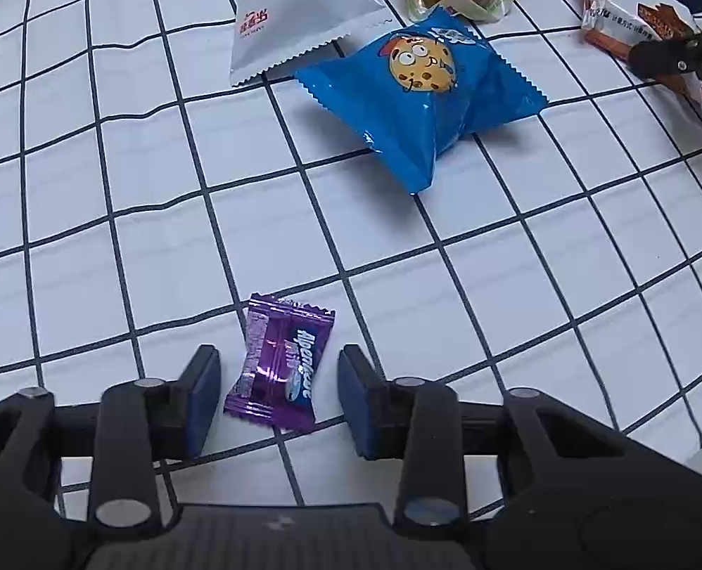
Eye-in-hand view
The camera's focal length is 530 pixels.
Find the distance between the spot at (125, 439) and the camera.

approximately 7.7 centimeters

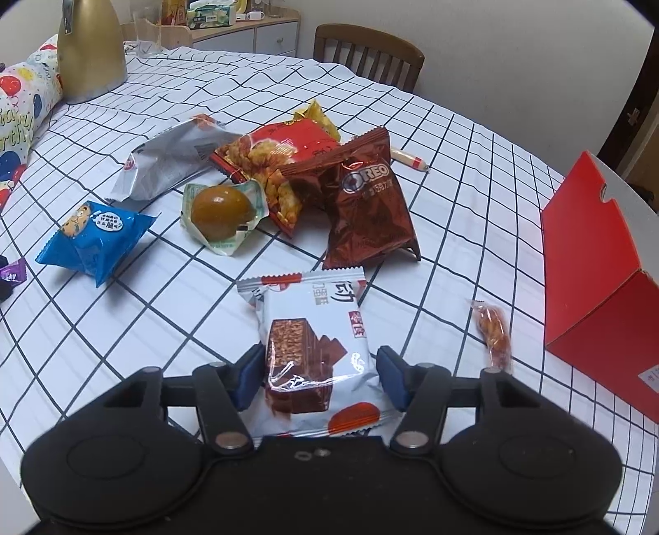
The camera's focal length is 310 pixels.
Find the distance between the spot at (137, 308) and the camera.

approximately 17.4 centimeters

